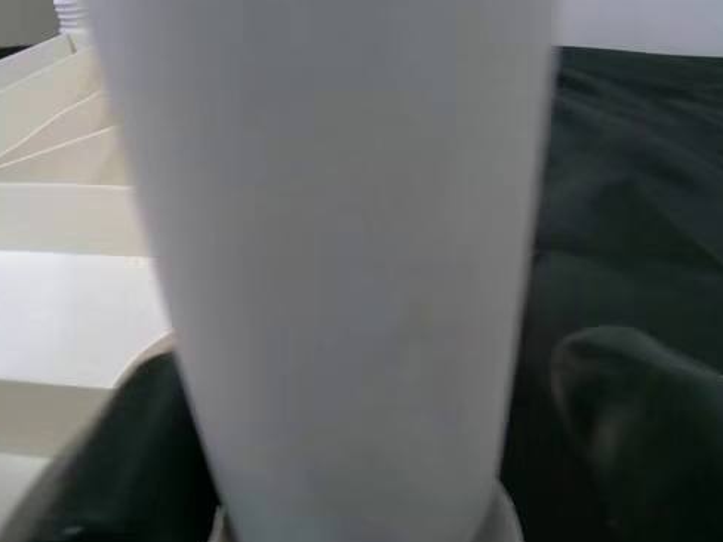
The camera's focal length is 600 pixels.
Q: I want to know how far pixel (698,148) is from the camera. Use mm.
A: I'd say 353 mm.
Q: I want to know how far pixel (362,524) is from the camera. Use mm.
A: I'd say 62 mm.
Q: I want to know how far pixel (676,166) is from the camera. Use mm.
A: I'd say 332 mm.
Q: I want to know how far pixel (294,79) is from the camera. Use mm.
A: I'd say 51 mm.
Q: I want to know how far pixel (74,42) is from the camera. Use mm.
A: I'd say 511 mm.
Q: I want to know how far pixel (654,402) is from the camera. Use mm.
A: I'd say 73 mm.
